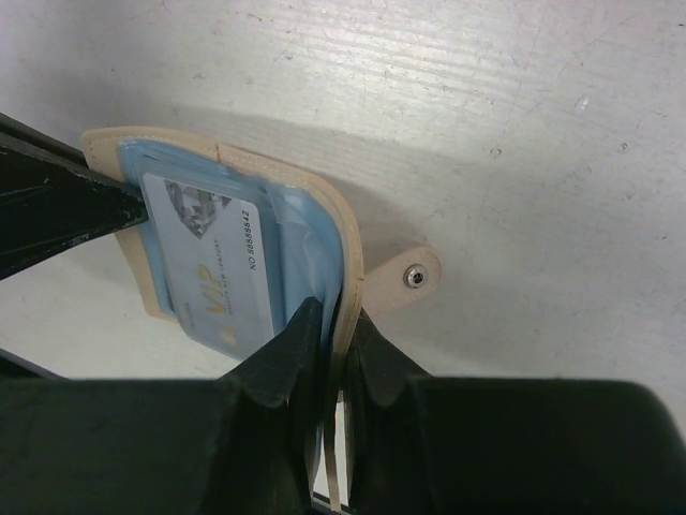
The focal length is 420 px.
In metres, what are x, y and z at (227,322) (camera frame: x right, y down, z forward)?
(-0.049, 0.029, 0.184)

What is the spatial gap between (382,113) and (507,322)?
0.330 ft

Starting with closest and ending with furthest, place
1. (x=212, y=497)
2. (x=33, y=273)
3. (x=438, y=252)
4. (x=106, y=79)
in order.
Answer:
(x=212, y=497), (x=438, y=252), (x=106, y=79), (x=33, y=273)

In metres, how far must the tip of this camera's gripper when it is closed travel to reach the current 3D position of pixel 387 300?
0.036

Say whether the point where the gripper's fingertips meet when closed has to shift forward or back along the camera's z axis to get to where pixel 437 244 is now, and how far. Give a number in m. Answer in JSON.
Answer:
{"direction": "forward", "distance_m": 0.027}

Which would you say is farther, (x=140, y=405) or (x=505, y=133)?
(x=505, y=133)

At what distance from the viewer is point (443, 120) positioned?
16.4 centimetres

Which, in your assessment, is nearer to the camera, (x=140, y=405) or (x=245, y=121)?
(x=140, y=405)

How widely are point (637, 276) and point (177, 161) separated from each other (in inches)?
7.09

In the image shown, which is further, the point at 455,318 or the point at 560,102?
the point at 455,318

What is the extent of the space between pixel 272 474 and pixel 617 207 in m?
0.157

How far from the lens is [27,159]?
0.471 ft

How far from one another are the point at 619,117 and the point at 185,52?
0.175 m

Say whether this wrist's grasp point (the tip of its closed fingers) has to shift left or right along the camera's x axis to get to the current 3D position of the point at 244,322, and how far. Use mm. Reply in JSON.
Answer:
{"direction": "left", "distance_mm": 38}

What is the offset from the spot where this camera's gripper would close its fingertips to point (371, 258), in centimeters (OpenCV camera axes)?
(1.6, -1.8, 3.6)

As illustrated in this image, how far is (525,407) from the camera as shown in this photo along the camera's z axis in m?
0.033

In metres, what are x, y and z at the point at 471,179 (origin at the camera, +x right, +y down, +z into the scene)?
(0.051, -0.030, 0.166)

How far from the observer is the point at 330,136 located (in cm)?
17.7

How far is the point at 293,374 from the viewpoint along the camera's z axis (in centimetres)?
8.1

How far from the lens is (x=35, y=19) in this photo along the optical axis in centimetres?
19.9

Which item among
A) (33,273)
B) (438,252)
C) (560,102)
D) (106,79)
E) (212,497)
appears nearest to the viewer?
(212,497)

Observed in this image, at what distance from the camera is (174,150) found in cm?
16.0

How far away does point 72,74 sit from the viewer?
20.1 cm

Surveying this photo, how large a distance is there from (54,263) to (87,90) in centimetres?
9.8

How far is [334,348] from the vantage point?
0.116 meters

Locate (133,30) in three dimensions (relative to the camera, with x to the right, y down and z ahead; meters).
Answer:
(-0.093, -0.101, 0.188)

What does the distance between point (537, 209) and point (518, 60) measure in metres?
0.055
